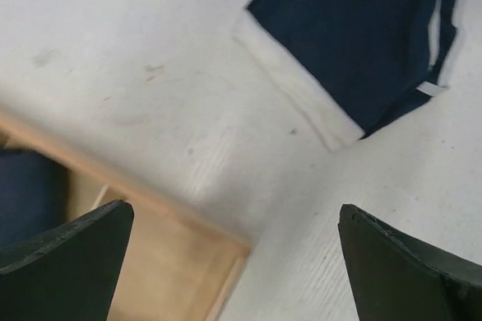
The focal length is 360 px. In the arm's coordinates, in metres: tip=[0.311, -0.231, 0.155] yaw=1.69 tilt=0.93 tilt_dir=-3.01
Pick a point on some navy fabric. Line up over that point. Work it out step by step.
Navy fabric: at (25, 179)
Where the gripper would land: (245, 199)
Gap right in the image: about -0.157 m
Gap up in the image: about 0.016 m
Image right, in the arm's axes = (cos(yaw), sin(yaw)) = (cos(1.69), sin(1.69)) = (-0.119, 0.993)
Image up, in the arm's axes = (-sin(yaw), cos(yaw)) = (-0.993, -0.119)
Move = gap right * image right + gap up * image up = -0.157 * (-0.119, 0.993) + 0.016 * (-0.993, -0.119) = (0.003, -0.158) m
Goal = tip + move = (0.311, -0.231) + (0.003, -0.158) = (0.314, -0.389) m
Distance to move = sqrt(0.003^2 + (-0.158)^2) = 0.158 m
Lined up already (within 0.02 m)? 0.158 >= 0.02, so no
